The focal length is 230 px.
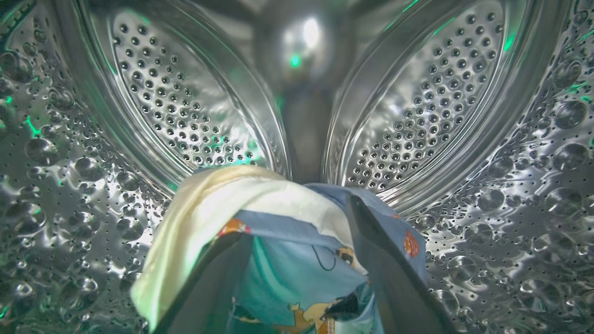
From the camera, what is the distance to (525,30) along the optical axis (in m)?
0.196

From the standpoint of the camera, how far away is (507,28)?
0.205m

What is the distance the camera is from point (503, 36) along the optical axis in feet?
0.688
